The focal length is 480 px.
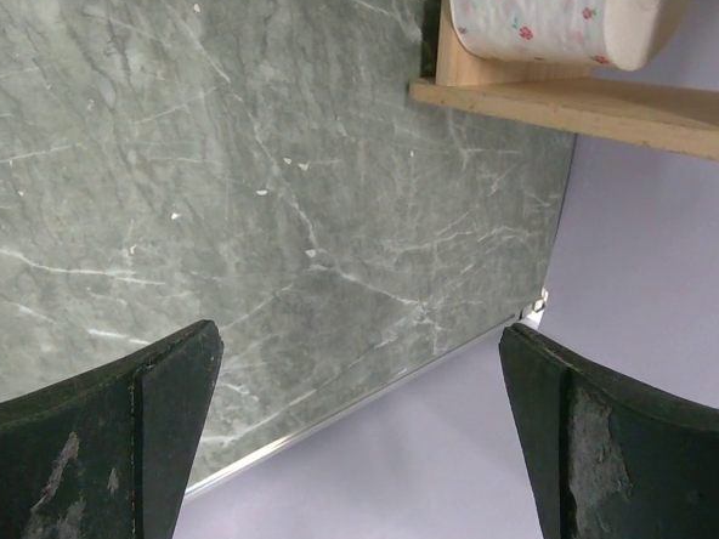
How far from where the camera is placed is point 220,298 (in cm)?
38.7

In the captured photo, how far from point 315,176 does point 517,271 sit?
0.36 metres

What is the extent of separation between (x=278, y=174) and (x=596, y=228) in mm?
469

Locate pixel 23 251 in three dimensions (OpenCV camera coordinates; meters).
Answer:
(-0.203, -0.011, 0.294)

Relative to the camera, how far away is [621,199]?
0.60m

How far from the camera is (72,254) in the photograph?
310mm

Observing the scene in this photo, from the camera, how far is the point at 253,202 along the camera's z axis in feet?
1.22

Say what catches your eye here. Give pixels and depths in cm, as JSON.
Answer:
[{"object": "rose-print roll", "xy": [552, 21], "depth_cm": 27.1}]

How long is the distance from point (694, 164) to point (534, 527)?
43.4cm

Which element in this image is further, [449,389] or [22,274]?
[449,389]

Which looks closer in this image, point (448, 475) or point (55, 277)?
point (55, 277)

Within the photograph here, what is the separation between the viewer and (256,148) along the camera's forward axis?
1.169 feet

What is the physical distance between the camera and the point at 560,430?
0.10 m

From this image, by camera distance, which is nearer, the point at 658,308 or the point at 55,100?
the point at 55,100

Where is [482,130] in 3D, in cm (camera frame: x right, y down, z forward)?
(12.9, -14.5, 49.4)

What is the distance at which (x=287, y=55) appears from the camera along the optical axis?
13.51 inches

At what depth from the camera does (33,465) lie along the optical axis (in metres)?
0.07

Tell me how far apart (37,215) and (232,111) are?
138mm
